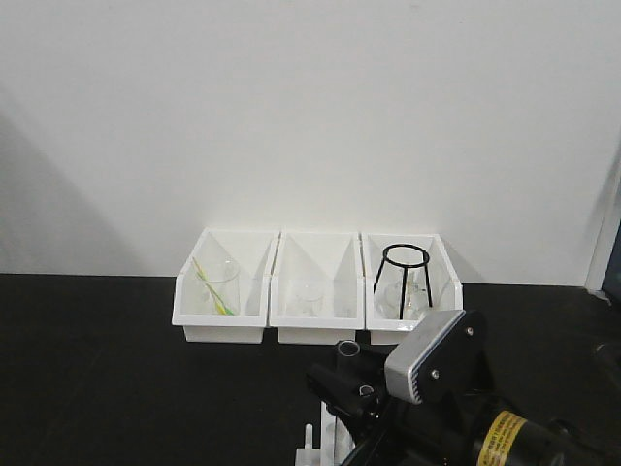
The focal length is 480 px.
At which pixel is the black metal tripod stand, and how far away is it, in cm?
(417, 263), 94.7 cm
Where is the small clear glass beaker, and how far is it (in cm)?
(310, 297), 92.7 cm
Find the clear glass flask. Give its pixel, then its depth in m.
(415, 294), 0.861 m
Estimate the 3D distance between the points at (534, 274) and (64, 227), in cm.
97.3
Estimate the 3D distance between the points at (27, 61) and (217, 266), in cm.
49.9
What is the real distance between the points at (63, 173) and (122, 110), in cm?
18.3
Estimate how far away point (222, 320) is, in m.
0.776
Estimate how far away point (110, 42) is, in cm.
82.8
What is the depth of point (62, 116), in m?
0.885
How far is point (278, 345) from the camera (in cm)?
81.2
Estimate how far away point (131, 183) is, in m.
0.940
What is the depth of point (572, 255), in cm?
95.8
